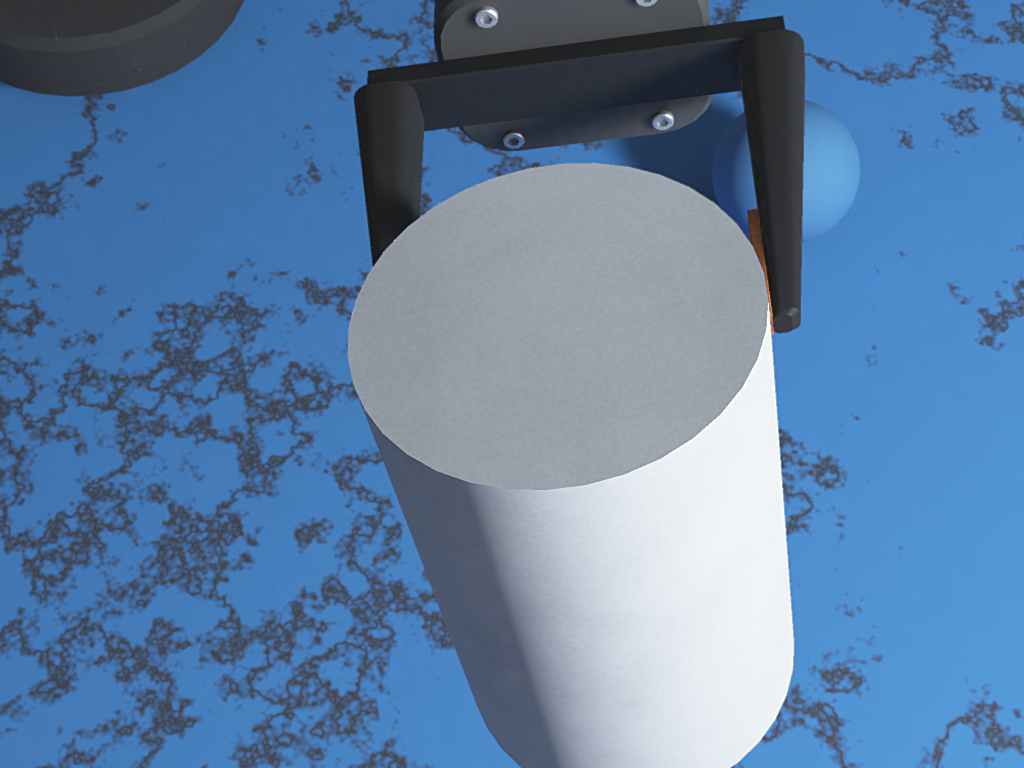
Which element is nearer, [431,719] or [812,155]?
[431,719]

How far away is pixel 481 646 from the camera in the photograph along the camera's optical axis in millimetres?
295

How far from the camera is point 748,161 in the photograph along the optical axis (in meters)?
0.646

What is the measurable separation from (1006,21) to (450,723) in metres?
0.397

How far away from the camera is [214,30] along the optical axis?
72.7 cm

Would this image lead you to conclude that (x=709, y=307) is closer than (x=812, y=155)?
Yes

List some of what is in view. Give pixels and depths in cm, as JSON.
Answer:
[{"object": "mug", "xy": [589, 461], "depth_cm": 24.6}]

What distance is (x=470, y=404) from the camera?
0.256m

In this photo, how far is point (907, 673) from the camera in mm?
591

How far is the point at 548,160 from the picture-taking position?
0.706m

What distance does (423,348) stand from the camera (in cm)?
26.5

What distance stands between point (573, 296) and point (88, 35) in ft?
1.576

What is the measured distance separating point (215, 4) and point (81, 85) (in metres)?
0.065

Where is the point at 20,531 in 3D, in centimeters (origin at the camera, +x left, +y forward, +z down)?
(17.6, 61.6, 5.3)

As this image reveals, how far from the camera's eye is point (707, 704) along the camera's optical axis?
30.4 centimetres

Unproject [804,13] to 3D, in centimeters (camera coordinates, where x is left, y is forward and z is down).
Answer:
(-12.7, 75.0, -16.1)

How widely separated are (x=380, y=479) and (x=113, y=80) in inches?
8.48

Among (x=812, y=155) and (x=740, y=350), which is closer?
(x=740, y=350)
